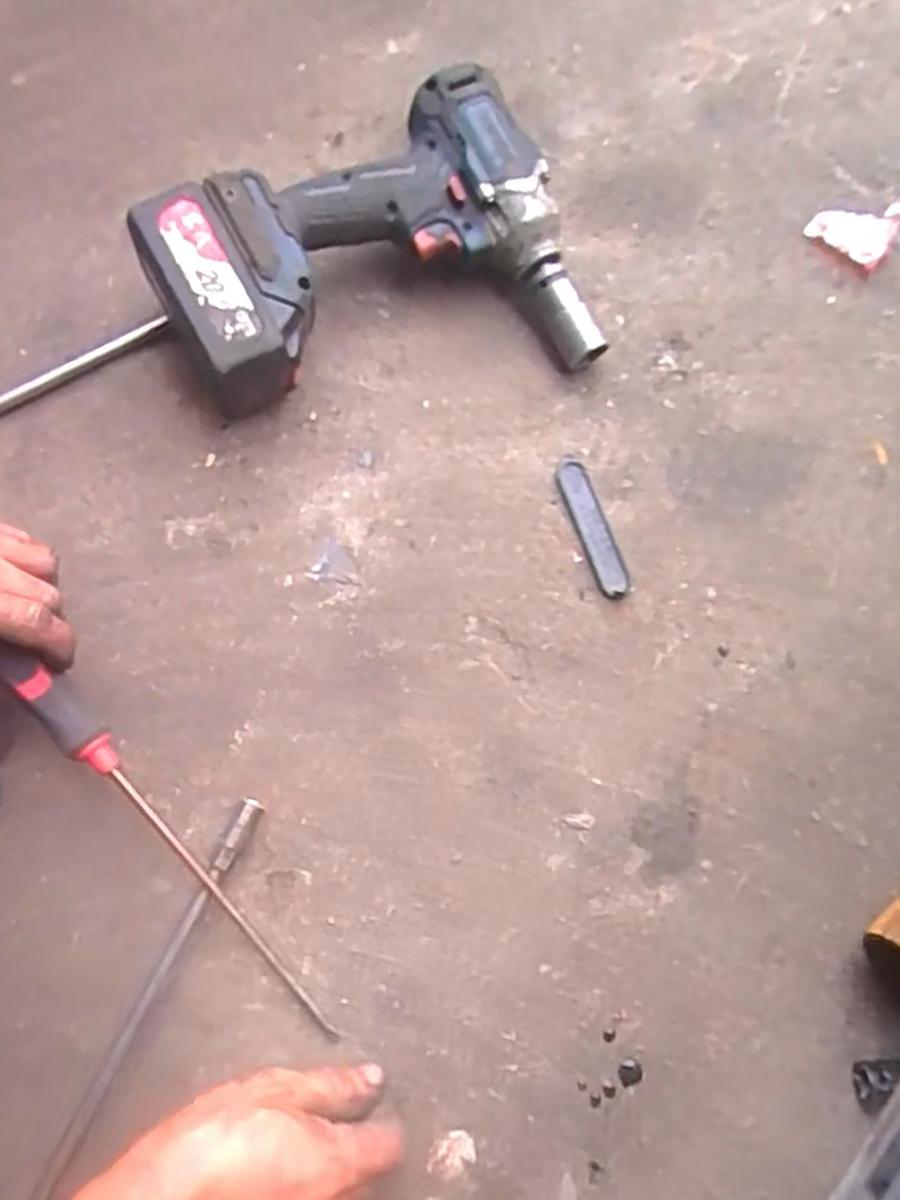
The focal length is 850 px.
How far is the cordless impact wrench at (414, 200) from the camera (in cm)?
51.7
